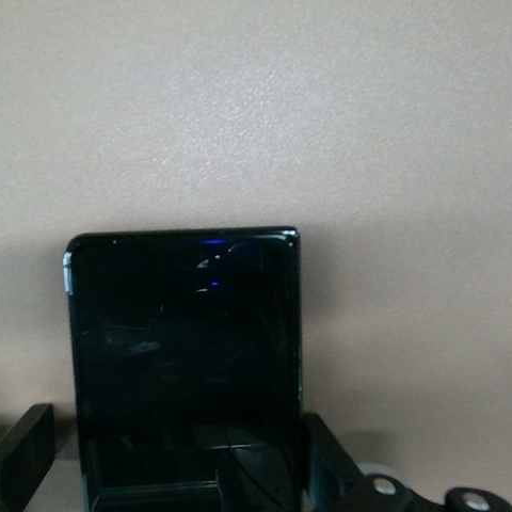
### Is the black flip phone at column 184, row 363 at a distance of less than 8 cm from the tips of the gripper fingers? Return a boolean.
True

